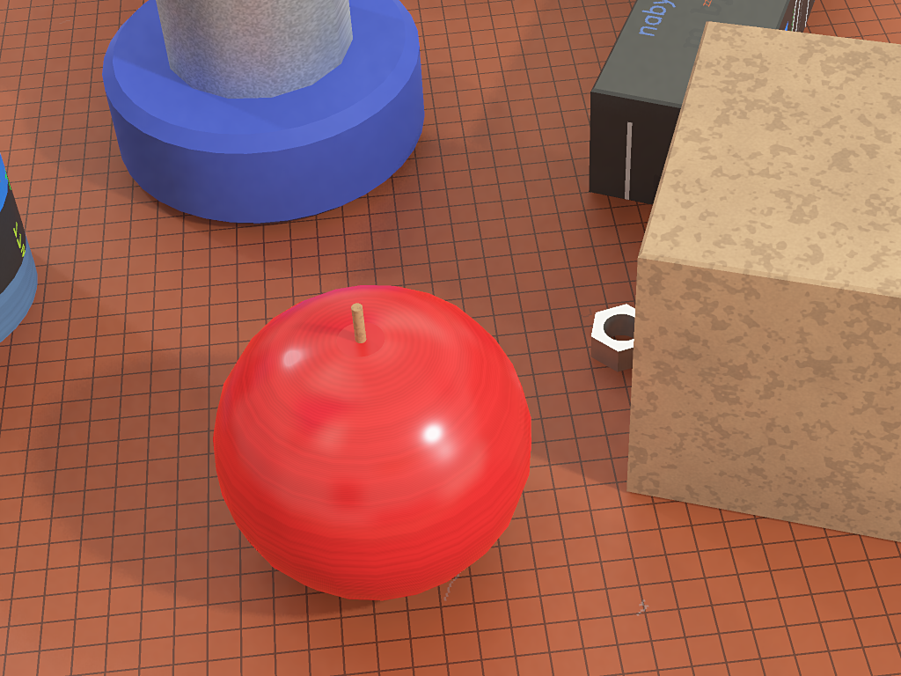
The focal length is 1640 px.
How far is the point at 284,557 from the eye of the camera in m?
0.372

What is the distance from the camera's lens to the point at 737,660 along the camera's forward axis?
386 millimetres

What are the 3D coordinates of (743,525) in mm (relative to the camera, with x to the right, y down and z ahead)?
(74, 47, 413)

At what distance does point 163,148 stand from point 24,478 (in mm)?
109

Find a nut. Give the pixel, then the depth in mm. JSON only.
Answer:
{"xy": [610, 328], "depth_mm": 458}

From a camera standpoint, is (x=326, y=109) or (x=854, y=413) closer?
(x=854, y=413)

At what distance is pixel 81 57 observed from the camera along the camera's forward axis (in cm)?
56.6

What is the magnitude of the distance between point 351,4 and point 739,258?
206 millimetres

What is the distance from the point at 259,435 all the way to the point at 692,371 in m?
0.102

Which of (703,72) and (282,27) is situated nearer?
(703,72)

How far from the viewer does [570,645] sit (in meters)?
0.391

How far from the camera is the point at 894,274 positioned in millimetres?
354

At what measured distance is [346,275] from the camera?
48.4 cm

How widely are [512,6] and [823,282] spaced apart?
0.252 metres

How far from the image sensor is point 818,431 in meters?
0.386

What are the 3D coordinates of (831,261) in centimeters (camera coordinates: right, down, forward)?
(8.3, -1.7, 35.7)

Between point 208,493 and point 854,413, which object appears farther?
point 208,493

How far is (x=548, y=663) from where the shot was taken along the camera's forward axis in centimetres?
38.8
